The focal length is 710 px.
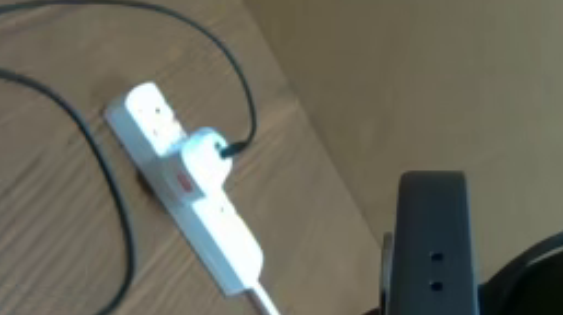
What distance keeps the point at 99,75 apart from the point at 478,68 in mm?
508

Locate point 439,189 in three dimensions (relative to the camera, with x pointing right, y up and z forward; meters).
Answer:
(0.024, -0.005, 0.108)

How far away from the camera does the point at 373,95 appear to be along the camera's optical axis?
99.2 cm

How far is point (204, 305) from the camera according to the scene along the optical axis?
2.161ft

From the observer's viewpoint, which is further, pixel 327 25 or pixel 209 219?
pixel 327 25

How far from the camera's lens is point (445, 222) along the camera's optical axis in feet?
0.331

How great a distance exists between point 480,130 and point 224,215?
443mm

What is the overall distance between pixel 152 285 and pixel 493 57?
21.64 inches

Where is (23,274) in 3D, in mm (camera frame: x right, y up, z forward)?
(-159, -74, 503)

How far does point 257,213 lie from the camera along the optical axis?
802 millimetres

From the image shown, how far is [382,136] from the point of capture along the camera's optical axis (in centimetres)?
101.5

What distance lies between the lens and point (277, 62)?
1004mm

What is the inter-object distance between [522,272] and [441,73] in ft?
2.422

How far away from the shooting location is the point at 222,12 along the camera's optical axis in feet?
3.002

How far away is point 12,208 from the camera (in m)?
0.516

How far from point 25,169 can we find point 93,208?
0.205 ft

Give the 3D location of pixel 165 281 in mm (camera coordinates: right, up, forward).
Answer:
(-90, -100, 623)

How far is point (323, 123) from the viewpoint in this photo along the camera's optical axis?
1031mm

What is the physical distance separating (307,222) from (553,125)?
364mm
